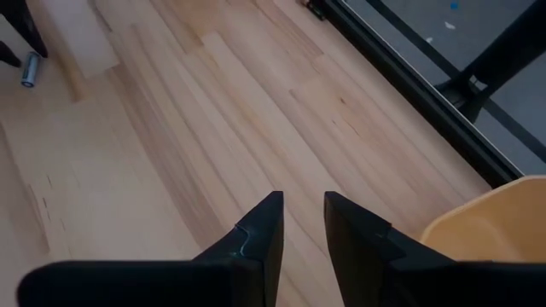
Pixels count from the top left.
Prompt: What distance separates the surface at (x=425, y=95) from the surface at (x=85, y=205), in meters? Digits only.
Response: 0.366

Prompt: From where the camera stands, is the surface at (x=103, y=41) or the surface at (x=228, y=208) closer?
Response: surface at (x=228, y=208)

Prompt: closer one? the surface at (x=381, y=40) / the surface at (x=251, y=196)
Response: surface at (x=251, y=196)

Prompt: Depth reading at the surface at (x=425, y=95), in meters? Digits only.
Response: 0.304

